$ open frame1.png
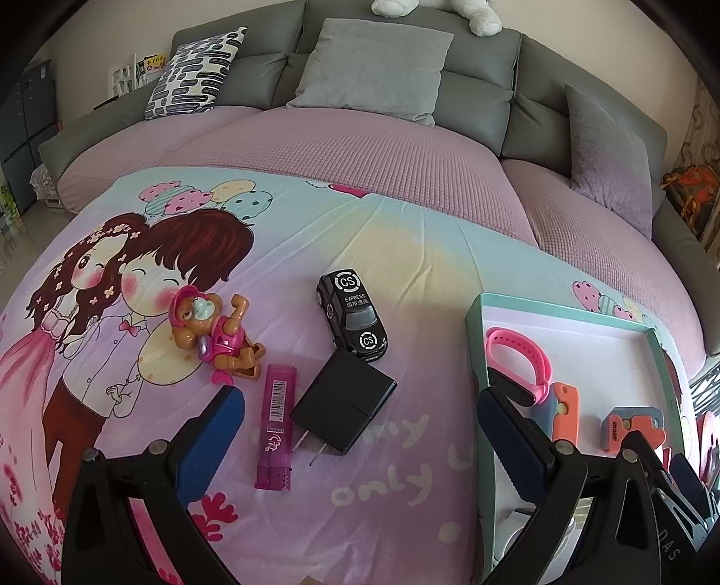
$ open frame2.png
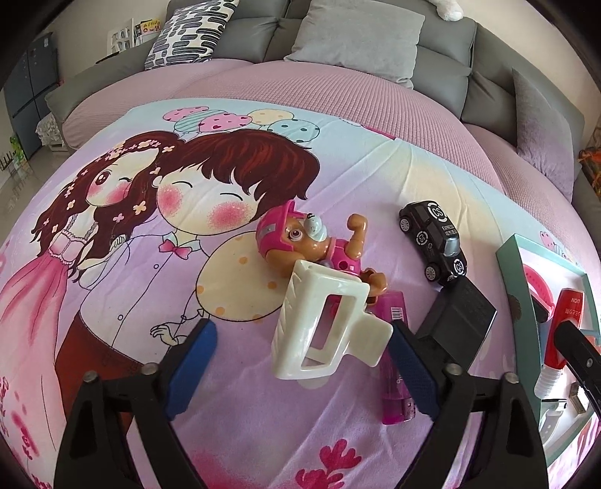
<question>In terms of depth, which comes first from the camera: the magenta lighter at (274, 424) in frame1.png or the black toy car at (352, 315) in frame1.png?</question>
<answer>Looking at the magenta lighter at (274, 424) in frame1.png and the black toy car at (352, 315) in frame1.png, what sits nearer the lens is the magenta lighter.</answer>
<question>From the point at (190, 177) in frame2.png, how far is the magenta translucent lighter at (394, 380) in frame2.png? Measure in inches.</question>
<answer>Between the point at (190, 177) in frame2.png and the magenta translucent lighter at (394, 380) in frame2.png, the distance is 8.1 inches.</answer>
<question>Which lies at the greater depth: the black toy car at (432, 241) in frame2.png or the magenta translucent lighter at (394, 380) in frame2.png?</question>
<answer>Between the black toy car at (432, 241) in frame2.png and the magenta translucent lighter at (394, 380) in frame2.png, the object deeper in the scene is the black toy car.</answer>
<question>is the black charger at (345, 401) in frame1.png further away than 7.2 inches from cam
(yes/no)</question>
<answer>No.</answer>
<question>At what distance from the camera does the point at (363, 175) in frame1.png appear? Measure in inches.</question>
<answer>Measured from the camera, the point at (363, 175) in frame1.png is 14.3 inches away.</answer>
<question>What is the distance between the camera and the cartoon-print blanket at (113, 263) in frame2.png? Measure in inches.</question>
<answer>The estimated depth of the cartoon-print blanket at (113, 263) in frame2.png from the camera is 5.0 inches.</answer>
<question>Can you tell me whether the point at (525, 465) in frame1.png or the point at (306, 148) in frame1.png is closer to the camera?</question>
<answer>The point at (525, 465) in frame1.png and the point at (306, 148) in frame1.png differ in depth, and the closer of them is the point at (525, 465) in frame1.png.</answer>
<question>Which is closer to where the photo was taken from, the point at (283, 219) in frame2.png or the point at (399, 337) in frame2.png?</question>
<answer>Comparing the point at (283, 219) in frame2.png with the point at (399, 337) in frame2.png, the nearer to the camera is the point at (399, 337) in frame2.png.</answer>
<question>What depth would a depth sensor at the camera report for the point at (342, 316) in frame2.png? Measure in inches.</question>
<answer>The camera sees the point at (342, 316) in frame2.png at a depth of 3.9 inches.</answer>
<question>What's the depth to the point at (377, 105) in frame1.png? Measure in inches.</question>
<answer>Seen from the camera, the point at (377, 105) in frame1.png lies at a depth of 22.3 inches.</answer>
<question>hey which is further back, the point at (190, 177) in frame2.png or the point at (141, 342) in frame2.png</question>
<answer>Seen from the camera, of the point at (190, 177) in frame2.png and the point at (141, 342) in frame2.png the further one is the point at (190, 177) in frame2.png.</answer>
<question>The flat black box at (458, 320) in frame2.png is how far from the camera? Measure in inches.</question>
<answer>Measured from the camera, the flat black box at (458, 320) in frame2.png is 4.2 inches away.</answer>
